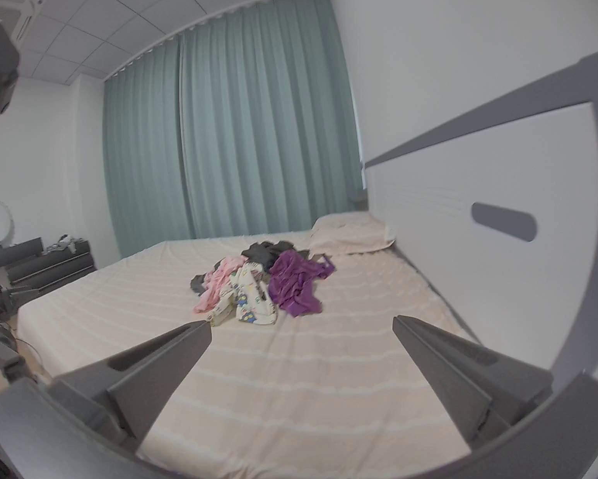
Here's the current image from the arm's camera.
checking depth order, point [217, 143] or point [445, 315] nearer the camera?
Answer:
Point [445, 315]
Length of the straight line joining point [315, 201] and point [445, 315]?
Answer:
1.49m
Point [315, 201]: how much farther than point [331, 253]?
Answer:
1.03m
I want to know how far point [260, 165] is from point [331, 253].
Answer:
1.29m
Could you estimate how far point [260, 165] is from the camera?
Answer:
1.69m
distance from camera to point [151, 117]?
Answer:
1.60m
